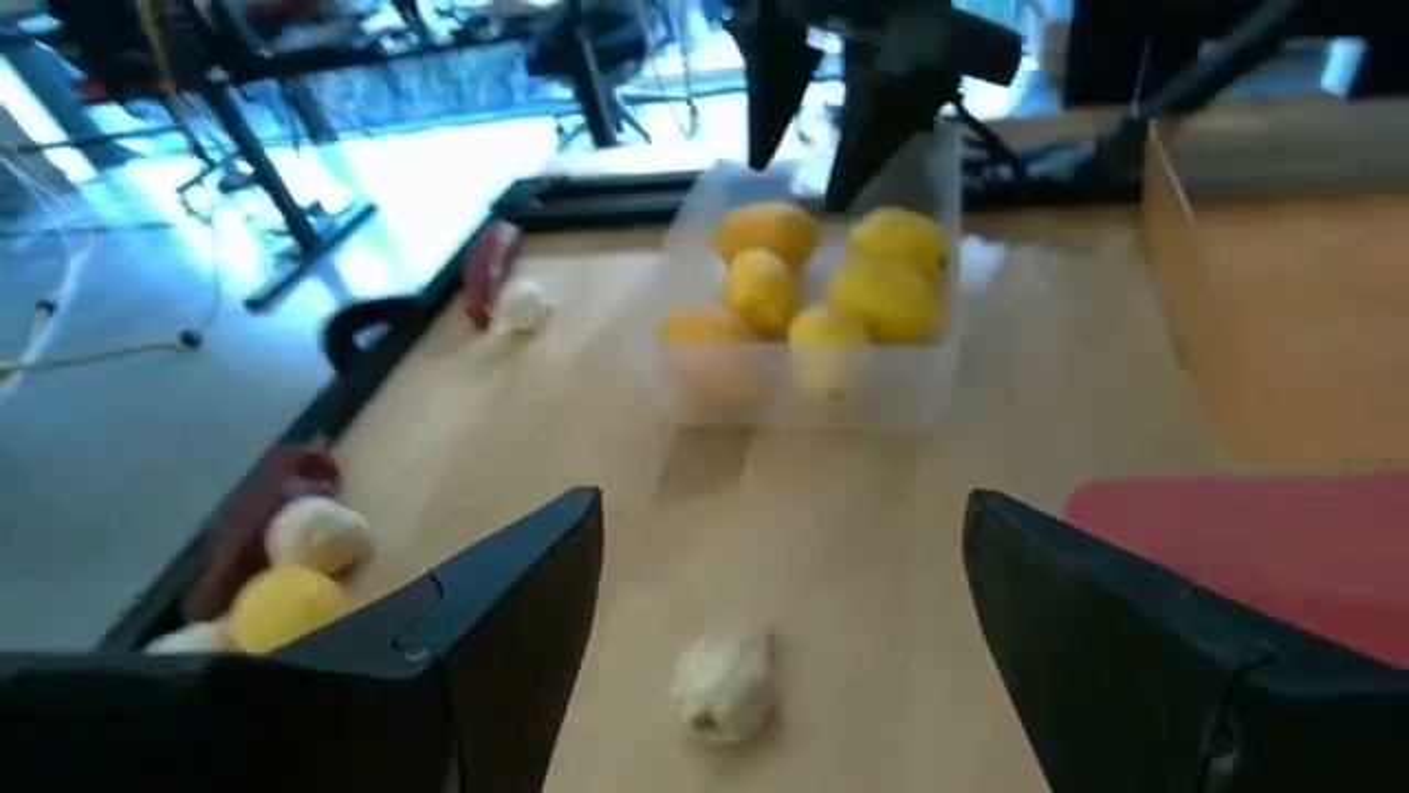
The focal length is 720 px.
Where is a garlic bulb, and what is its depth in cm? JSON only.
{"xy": [727, 681], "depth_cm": 27.0}
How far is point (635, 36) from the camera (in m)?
2.403
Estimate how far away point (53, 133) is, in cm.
359.7
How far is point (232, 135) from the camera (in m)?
2.496
